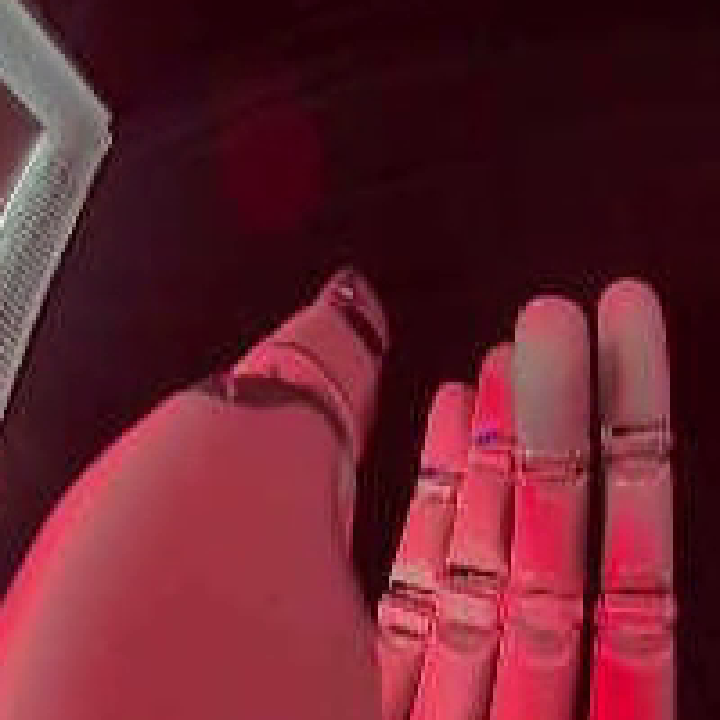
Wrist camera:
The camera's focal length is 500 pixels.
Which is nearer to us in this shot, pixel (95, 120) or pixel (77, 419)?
pixel (77, 419)

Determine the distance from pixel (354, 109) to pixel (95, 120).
roughly 113.8 cm

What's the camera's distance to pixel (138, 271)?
roughly 117.9 cm

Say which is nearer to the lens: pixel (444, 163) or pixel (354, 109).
pixel (444, 163)

